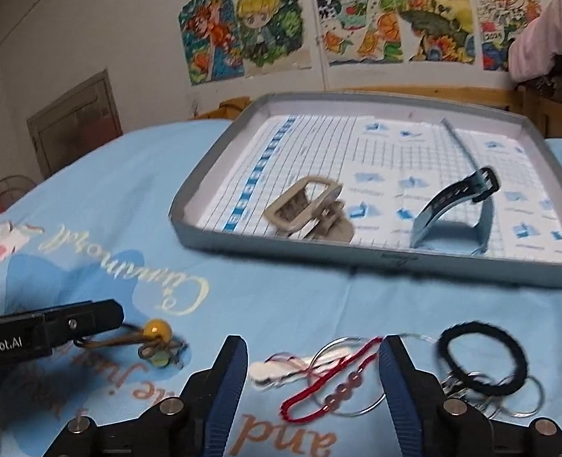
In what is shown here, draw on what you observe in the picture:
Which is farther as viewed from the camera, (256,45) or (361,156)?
(256,45)

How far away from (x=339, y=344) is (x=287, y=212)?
0.115m

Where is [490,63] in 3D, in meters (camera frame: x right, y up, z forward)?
(0.692, 0.591, 0.845)

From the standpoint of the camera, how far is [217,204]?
31.2 cm

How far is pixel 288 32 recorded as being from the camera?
102.5 cm

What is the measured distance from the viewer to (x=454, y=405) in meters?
0.066

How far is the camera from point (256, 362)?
0.558 ft

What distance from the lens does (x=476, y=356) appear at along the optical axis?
14.4 centimetres

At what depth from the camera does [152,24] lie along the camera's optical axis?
3.729ft

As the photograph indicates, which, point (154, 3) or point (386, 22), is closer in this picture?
point (386, 22)

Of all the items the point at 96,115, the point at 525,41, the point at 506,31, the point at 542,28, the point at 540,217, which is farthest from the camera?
the point at 96,115

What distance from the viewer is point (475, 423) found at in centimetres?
5.8

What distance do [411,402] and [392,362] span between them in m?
0.023

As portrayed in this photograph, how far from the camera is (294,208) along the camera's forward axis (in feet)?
0.841

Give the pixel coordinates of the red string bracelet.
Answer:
(334,384)

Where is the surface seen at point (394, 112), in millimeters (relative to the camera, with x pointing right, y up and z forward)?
(140, 150, 378)

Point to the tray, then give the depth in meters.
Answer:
(387, 264), 0.211 meters

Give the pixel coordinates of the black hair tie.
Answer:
[485,357]

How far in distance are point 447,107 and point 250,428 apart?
0.400 metres

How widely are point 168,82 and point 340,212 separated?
1.304 metres
